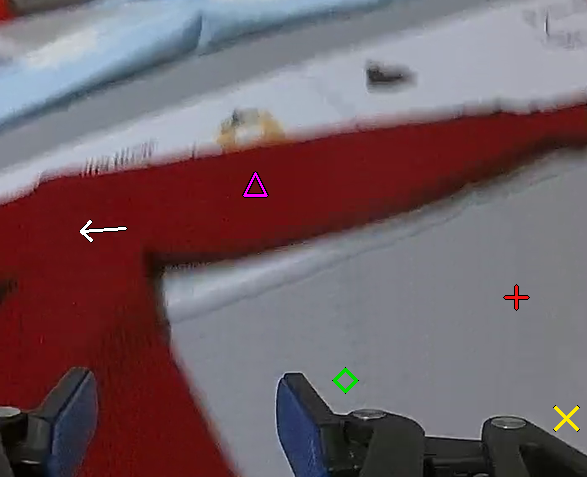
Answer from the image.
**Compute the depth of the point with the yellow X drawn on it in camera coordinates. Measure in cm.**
roughly 33.4 cm

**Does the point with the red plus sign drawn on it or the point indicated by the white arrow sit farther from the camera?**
the point indicated by the white arrow

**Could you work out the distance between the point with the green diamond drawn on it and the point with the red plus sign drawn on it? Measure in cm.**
roughly 13.2 cm

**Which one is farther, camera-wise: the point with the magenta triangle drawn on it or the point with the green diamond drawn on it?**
the point with the magenta triangle drawn on it

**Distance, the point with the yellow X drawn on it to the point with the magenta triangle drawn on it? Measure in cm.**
roughly 31.5 cm

